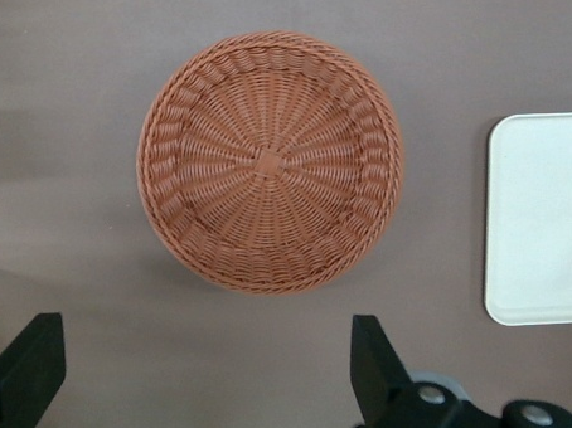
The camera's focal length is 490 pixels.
Q: Can you tell me if the tray located at (560, 168) is right or left of the round reddish-brown wicker basket located at (271, 157) in this shot?
A: right
B: left
A: A
Q: Is the round reddish-brown wicker basket located at (271, 157) too big across to fit between gripper fingers set to 700 millimeters?
A: Yes
B: No
A: B
